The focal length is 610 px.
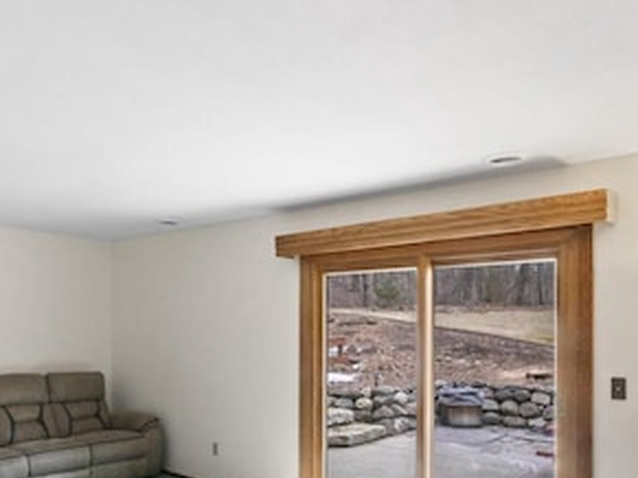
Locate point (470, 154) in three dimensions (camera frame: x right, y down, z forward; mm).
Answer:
(803, -443, 3589)

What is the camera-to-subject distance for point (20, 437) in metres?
5.10

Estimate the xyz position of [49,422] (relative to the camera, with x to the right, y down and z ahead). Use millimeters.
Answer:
(-2591, 1747, 5370)

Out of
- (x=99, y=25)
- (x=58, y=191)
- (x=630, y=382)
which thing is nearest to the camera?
(x=99, y=25)

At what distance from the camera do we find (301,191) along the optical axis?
442 cm

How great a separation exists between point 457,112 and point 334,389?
265 cm

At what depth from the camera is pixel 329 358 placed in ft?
16.0

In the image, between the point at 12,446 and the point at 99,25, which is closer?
the point at 99,25

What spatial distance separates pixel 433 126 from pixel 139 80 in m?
1.42

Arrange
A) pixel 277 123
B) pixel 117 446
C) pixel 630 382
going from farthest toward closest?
pixel 117 446, pixel 630 382, pixel 277 123

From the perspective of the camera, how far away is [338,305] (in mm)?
4901

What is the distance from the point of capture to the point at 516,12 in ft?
6.73

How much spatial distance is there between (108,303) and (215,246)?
71.6 inches

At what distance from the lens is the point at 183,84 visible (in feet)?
8.07

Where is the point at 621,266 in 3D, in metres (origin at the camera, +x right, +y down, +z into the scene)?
(1.64, 0.18, 3.64)

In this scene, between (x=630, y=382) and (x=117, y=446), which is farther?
(x=117, y=446)

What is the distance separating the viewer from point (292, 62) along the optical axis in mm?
2315

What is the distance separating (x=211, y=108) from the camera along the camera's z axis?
8.97 feet

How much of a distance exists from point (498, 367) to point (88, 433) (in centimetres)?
383

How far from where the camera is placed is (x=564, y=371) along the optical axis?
3.74m

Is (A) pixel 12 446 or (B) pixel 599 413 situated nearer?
(B) pixel 599 413

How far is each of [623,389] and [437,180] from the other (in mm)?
1643

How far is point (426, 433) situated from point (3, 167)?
10.7 ft
